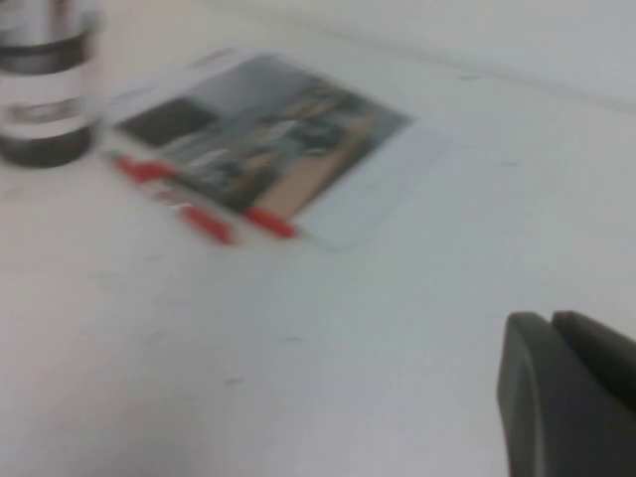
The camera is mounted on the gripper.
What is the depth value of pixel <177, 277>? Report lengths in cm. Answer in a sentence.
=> The camera is 41.6 centimeters from pixel <177, 277>.
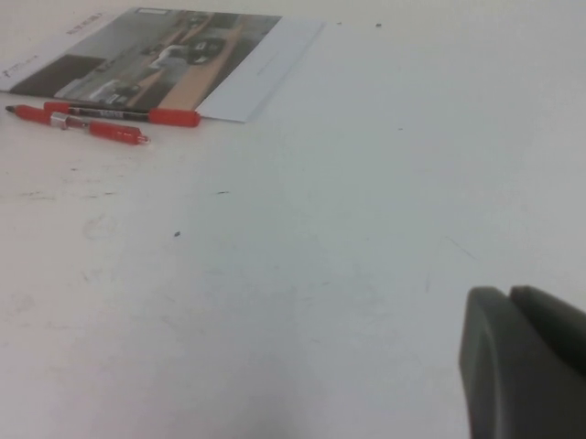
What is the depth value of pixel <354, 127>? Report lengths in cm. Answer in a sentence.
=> The camera is 43.5 centimeters from pixel <354, 127>.
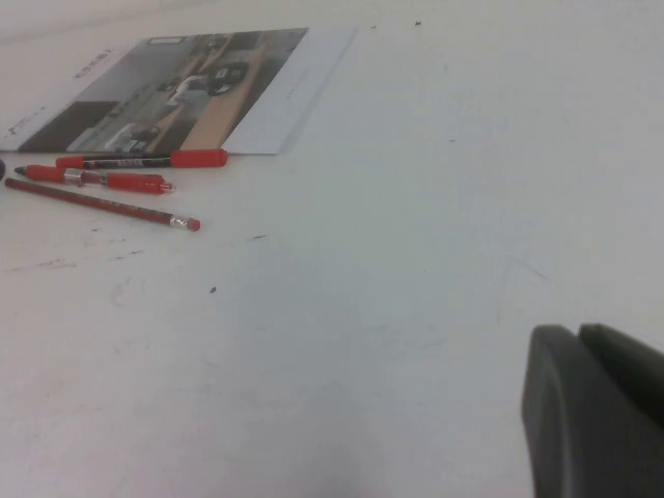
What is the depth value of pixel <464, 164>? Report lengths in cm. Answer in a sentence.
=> The camera is 40.5 centimeters from pixel <464, 164>.
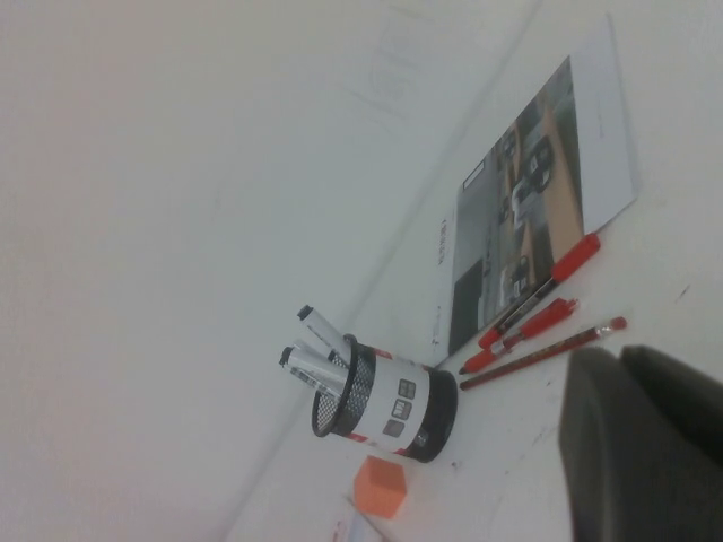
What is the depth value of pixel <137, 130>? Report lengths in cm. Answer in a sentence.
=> The camera is 85.8 centimeters from pixel <137, 130>.
